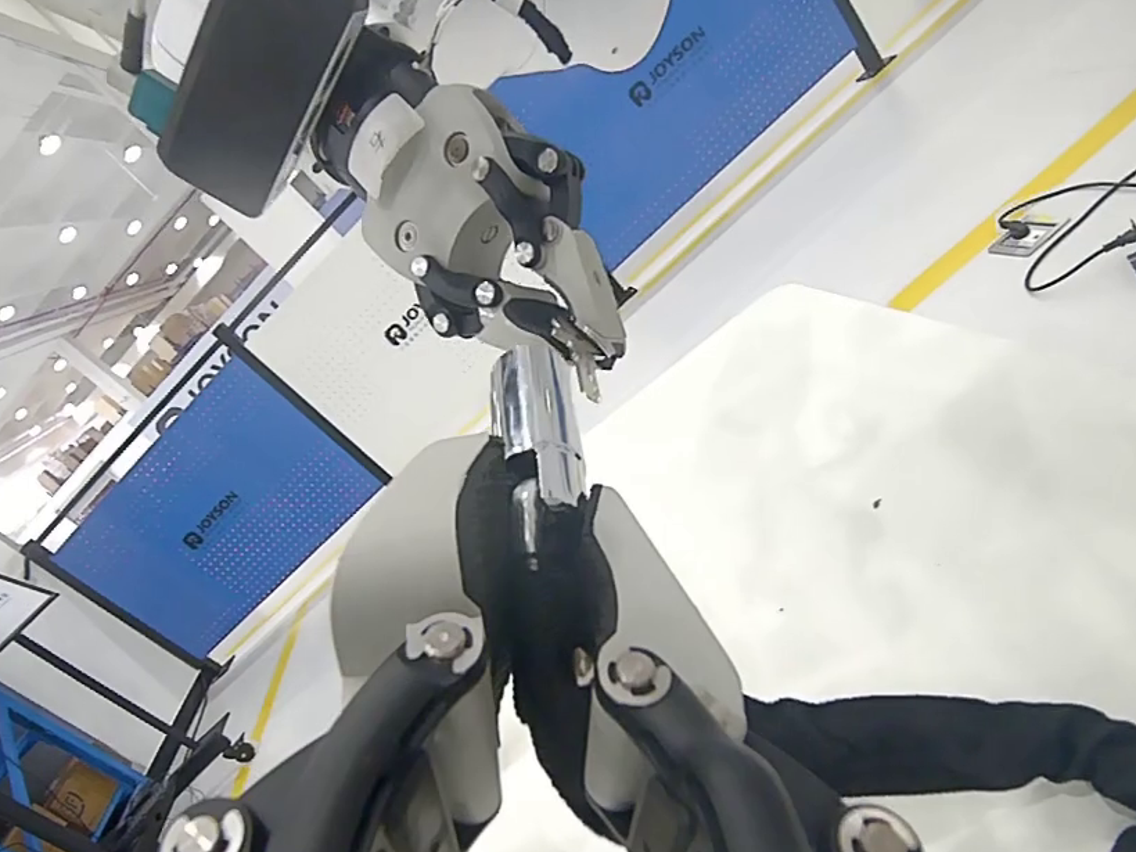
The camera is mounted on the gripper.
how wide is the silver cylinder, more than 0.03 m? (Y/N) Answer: N
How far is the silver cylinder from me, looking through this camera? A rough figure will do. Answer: about 0.13 m
